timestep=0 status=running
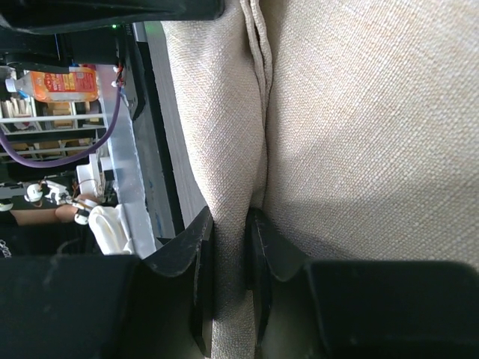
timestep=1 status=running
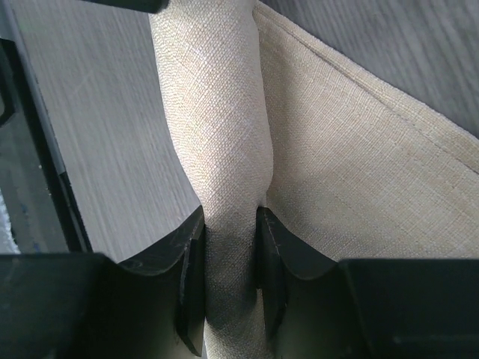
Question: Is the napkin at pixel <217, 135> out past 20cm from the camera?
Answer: no

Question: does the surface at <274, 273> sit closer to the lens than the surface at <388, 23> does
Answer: yes

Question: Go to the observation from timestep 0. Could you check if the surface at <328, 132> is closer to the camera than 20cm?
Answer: yes

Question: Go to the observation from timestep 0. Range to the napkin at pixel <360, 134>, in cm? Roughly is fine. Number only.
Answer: 9

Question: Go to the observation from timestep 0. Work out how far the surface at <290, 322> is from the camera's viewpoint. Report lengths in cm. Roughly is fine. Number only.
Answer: 5

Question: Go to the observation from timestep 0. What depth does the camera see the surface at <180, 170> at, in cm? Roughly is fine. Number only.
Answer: 27

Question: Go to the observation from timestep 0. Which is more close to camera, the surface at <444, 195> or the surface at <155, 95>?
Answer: surface at <444, 195>

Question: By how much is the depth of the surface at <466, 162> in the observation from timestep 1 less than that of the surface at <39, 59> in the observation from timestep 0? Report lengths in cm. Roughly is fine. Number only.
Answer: 21

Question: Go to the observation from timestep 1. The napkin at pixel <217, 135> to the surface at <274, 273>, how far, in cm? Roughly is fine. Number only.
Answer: 6

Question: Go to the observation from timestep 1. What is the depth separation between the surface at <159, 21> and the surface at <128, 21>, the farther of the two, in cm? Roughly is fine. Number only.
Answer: 6

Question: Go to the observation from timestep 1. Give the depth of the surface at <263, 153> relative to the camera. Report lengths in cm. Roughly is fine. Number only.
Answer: 12

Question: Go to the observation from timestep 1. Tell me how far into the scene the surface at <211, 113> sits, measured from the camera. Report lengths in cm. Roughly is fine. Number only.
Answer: 12

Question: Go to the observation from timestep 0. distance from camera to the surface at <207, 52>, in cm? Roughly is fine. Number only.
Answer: 11

